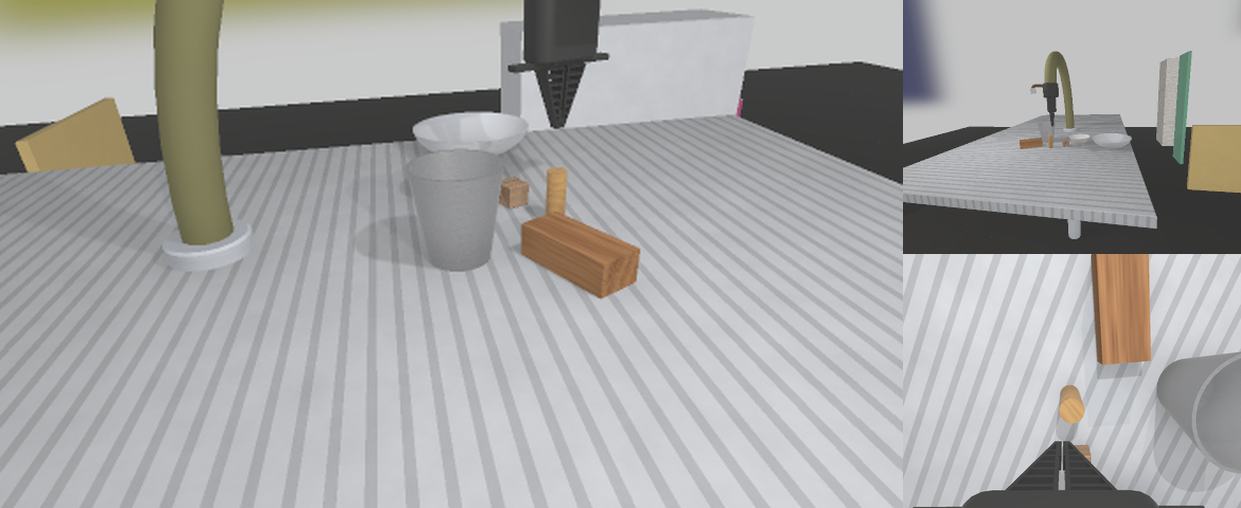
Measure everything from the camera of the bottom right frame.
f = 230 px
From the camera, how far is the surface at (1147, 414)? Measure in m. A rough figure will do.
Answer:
0.27 meters.
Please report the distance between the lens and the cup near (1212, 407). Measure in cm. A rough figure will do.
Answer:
25 centimeters.
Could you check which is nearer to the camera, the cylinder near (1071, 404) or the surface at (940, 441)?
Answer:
The cylinder near (1071, 404).
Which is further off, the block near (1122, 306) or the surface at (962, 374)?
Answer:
The surface at (962, 374).
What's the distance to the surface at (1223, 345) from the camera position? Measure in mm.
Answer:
256 millimeters.
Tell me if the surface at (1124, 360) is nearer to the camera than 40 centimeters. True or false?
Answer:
True.
